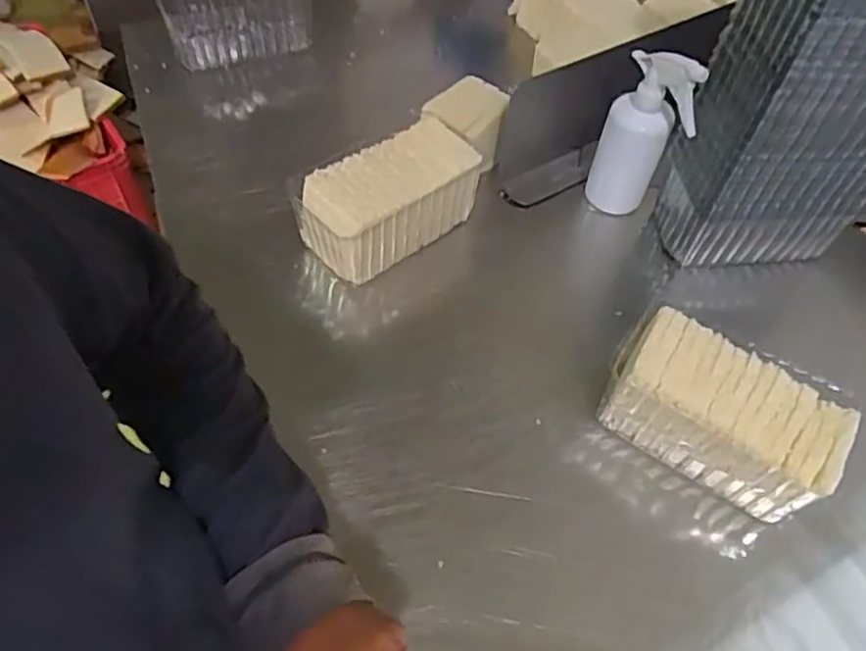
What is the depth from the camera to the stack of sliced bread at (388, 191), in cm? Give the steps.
Edges: (307, 246), (472, 146)
True size parallel to the image plane ~ 22.5 cm
Apparent size = sqrt((472 - 307)**2 + (246 - 146)**2) = 193 px
Focal length ~ 670 px
Distance = focal length * true size / apparent size = 670 * 22.5 / 193 = 78.1 cm
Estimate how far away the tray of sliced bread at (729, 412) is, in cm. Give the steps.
Edges: (620, 349), (841, 481)
True size parallel to the image plane ~ 24.5 cm
Apparent size = sqrt((841 - 620)**2 + (481 - 349)**2) = 257 px
Distance = focal length * true size / apparent size = 670 * 24.5 / 257 = 63.9 cm
